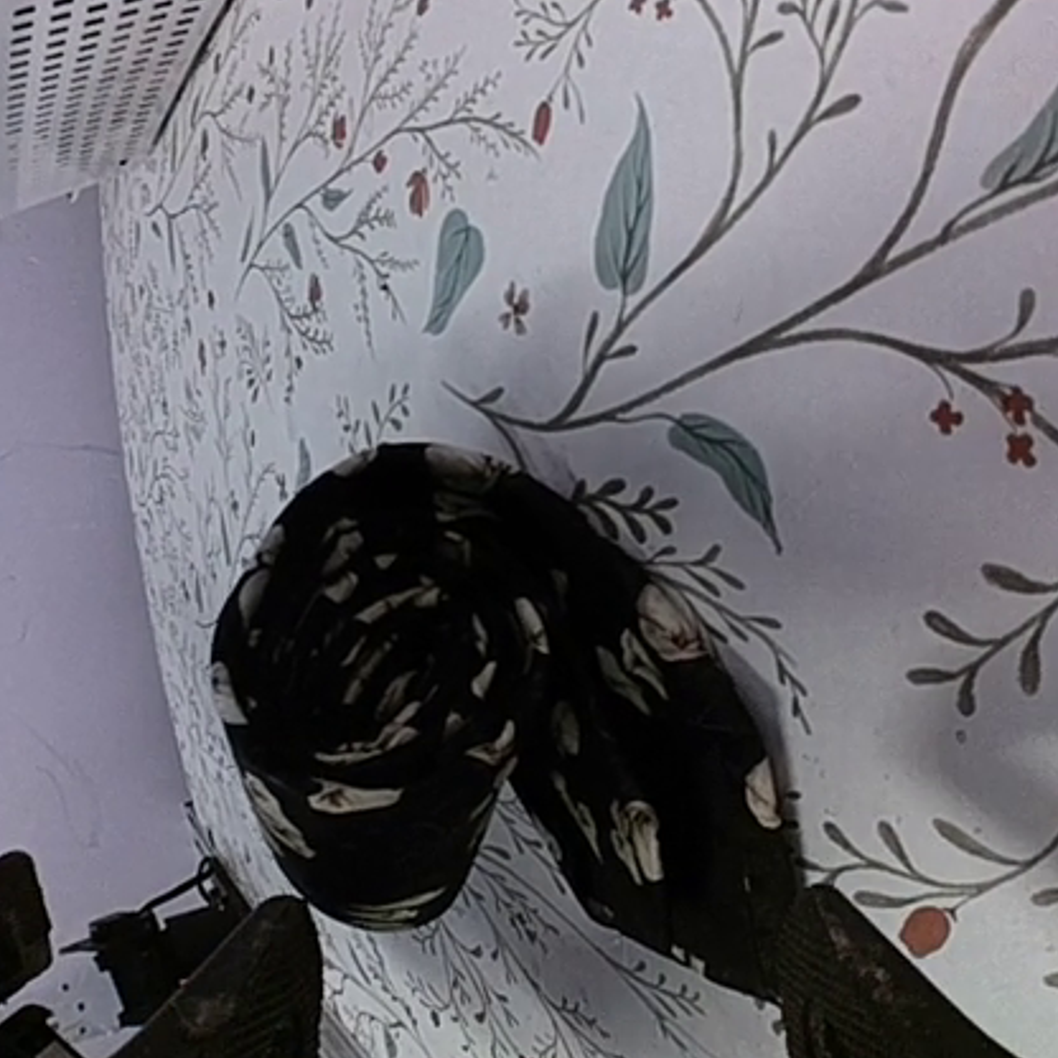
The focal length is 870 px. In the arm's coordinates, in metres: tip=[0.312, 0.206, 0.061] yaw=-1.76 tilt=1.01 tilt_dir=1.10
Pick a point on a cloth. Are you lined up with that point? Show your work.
Cloth: at (436, 637)
Going straight down, the gripper lands at: (831, 786)
Error right in the picture ~ -0.080 m
Error up in the picture ~ 0.006 m
Picture right, in the arm's axes = (cos(yaw), sin(yaw)) = (cos(-1.76), sin(-1.76)) = (-0.188, -0.982)
Picture up, in the arm's axes = (-sin(yaw), cos(yaw)) = (0.982, -0.188)
Move = error right * picture right + error up * picture up = -0.080 * (-0.188, -0.982) + 0.006 * (0.982, -0.188) = (0.021, 0.077) m
Target = tip + move = (0.312, 0.206) + (0.021, 0.077) = (0.333, 0.283) m
Length of the move = sqrt(0.021**2 + 0.077**2) = 0.080 m
Lined up (within 0.02 m)? 0.080 >= 0.02, so no
